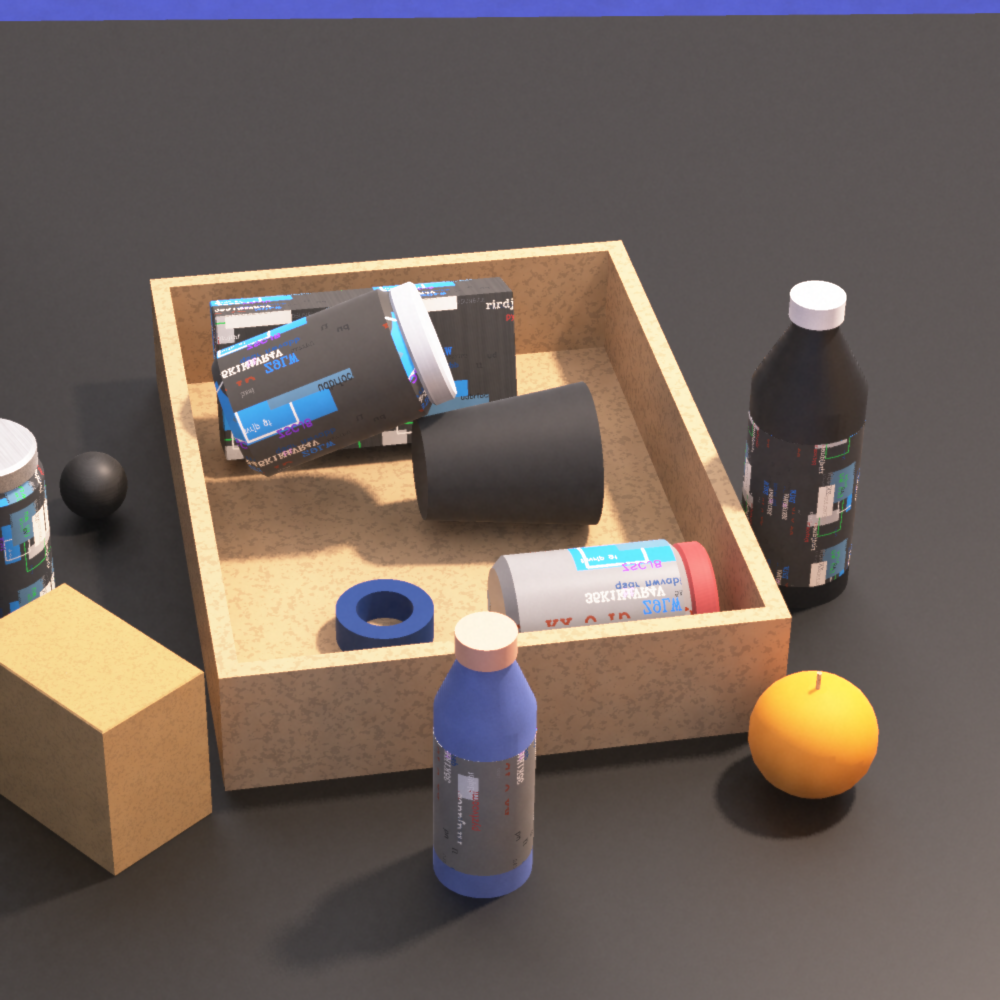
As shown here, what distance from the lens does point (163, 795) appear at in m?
1.398

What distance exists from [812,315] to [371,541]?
0.995ft

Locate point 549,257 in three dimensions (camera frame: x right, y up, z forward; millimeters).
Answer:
(31, 153, 1760)

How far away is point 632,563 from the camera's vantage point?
148.9cm

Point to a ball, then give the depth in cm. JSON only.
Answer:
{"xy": [93, 485], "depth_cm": 162.0}

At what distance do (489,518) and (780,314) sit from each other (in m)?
0.335

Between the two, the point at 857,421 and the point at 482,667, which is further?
the point at 857,421

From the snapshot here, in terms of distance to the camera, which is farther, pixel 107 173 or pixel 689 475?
pixel 107 173

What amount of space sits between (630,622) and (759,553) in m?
0.095

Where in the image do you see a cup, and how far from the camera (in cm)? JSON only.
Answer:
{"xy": [512, 460], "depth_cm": 158.7}

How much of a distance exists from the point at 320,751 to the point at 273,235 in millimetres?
575

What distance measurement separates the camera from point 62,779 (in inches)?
54.71

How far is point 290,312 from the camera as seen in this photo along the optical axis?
1.652 meters

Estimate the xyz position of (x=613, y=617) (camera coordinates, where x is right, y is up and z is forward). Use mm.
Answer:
(60, -62, 1475)

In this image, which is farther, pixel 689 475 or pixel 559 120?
pixel 559 120

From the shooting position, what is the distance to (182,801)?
1412 millimetres

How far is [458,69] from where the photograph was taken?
2.138 metres

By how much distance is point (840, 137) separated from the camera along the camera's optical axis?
6.744ft

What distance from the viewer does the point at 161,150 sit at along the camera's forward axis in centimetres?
202.3
